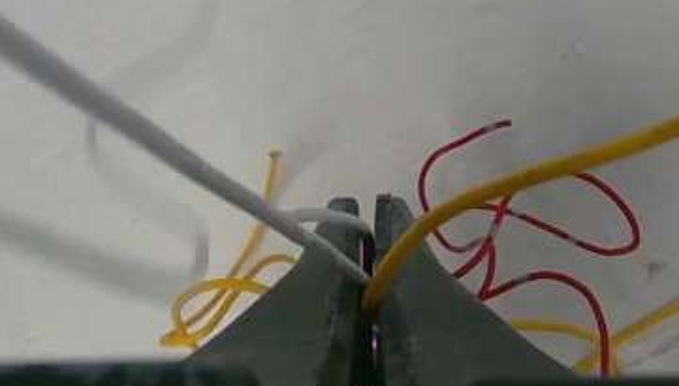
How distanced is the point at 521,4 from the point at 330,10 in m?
0.052

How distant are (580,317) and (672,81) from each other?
6.4cm

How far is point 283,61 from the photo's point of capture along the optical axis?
221mm

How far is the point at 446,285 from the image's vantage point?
0.334ft

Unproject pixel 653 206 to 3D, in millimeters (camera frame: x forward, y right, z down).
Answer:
(200, 78, 3)

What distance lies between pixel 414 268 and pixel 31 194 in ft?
0.544

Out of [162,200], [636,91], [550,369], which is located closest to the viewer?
[550,369]

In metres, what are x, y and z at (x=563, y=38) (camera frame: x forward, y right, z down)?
(0.204, 0.057, -0.040)

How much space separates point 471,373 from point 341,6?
0.517 feet

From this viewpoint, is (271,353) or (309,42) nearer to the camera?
(271,353)

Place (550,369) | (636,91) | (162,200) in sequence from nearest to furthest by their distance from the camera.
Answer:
(550,369) → (636,91) → (162,200)

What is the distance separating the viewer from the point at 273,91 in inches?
8.74

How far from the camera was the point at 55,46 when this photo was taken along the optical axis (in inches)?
9.33

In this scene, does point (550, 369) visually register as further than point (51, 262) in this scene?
No

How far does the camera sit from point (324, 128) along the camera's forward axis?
21.9 cm

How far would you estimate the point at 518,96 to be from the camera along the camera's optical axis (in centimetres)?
20.7

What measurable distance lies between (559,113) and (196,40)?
102 millimetres

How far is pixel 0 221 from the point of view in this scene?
242 mm

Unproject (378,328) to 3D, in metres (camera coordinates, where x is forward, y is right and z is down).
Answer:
(0.091, 0.004, 0.015)

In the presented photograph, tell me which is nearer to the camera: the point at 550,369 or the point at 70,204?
the point at 550,369

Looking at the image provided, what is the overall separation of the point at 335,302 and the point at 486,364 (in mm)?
24

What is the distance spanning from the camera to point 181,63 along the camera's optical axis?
0.748ft

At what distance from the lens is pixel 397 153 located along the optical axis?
214 mm
